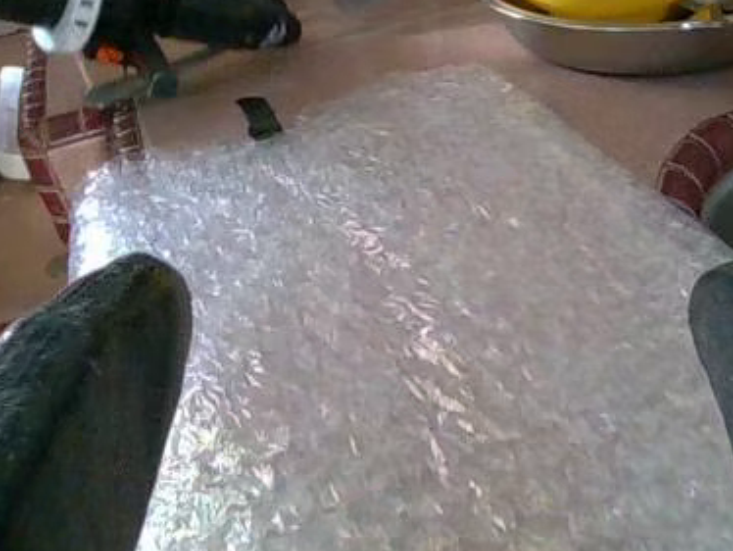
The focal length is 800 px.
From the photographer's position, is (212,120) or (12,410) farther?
(212,120)

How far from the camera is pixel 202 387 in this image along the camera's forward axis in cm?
20.4

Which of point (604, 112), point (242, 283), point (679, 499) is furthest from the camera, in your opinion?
point (604, 112)

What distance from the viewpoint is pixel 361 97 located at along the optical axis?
0.326 meters

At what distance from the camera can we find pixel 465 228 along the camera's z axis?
23.8 cm

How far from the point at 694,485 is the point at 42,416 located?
0.129 m

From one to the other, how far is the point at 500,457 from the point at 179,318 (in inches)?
3.60

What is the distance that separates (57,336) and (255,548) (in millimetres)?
101

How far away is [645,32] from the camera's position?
0.301m

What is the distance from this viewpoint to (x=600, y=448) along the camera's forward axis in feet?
0.537

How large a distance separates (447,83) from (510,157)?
70 millimetres

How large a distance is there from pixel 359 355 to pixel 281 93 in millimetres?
211

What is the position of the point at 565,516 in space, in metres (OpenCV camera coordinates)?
(0.039, 0.047, 0.152)

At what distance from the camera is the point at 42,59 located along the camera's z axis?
47.7 centimetres

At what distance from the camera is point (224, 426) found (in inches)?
7.51

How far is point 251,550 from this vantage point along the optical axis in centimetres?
16.1

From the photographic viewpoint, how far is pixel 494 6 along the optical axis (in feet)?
1.135

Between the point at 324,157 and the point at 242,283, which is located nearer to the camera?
the point at 242,283

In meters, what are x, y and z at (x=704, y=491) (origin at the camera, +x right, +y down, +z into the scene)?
(0.065, 0.042, 0.150)

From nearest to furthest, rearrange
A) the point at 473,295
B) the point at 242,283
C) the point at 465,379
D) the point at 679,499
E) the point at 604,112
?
1. the point at 679,499
2. the point at 465,379
3. the point at 473,295
4. the point at 242,283
5. the point at 604,112

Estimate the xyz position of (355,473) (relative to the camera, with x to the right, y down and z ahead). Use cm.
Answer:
(-0.2, 4.3, 17.1)

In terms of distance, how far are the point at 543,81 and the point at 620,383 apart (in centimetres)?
19.8

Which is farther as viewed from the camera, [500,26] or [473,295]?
[500,26]
